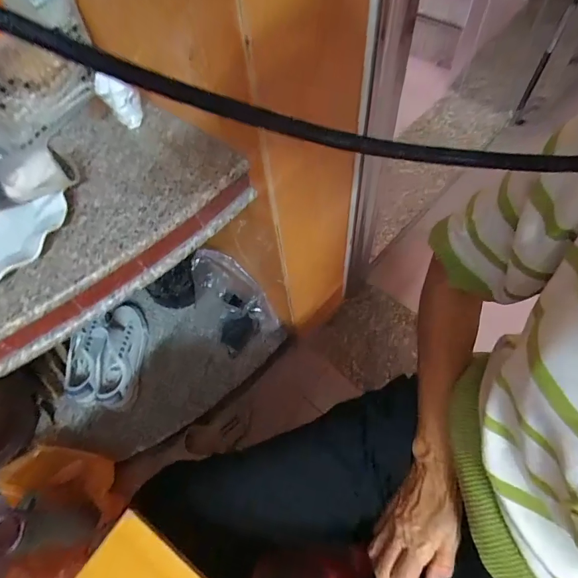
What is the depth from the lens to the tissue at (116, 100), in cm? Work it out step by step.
Edges: (96, 72), (140, 125)
Physical size across the view ≈ 8.0 cm
Size in the image = sqrt((140 - 96)^2 + (125 - 72)^2) = 69 px
Focal length ≈ 370 px
Distance from the camera = focal length * physical size / size in the image = 370 * 8.0 / 69 = 42.9 cm
